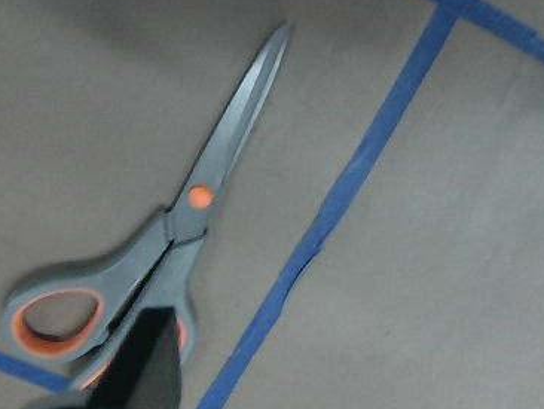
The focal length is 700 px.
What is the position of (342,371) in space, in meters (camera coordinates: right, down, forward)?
(0.034, 0.078, 0.333)

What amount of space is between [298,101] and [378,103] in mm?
33

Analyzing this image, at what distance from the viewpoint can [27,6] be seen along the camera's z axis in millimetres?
265

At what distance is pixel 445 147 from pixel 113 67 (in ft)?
0.451

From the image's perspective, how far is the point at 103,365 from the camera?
0.324 m

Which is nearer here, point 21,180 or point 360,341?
point 21,180

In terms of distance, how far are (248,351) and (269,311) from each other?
0.023 m

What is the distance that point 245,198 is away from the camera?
11.62 inches

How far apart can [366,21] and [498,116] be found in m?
0.069

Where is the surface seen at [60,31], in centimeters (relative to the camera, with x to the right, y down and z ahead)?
(-8.0, -6.6, 26.8)

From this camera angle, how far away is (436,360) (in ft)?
1.085

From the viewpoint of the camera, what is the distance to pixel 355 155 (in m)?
0.287

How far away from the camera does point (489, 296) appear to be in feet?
1.036

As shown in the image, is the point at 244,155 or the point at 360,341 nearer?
the point at 244,155

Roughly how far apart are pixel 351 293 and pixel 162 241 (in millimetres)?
86

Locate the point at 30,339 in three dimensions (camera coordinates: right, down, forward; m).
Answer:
(-0.105, 0.059, 0.322)

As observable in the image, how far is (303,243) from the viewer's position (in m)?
0.304

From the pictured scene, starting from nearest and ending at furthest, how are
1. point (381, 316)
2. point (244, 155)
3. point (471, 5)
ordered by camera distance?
1. point (471, 5)
2. point (244, 155)
3. point (381, 316)

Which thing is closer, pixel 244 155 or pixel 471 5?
pixel 471 5

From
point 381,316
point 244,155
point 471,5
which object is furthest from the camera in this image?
point 381,316

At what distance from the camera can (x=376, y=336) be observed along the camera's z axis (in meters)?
0.325

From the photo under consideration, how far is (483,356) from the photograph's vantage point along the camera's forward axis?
33.0cm

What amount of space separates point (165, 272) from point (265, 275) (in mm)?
43
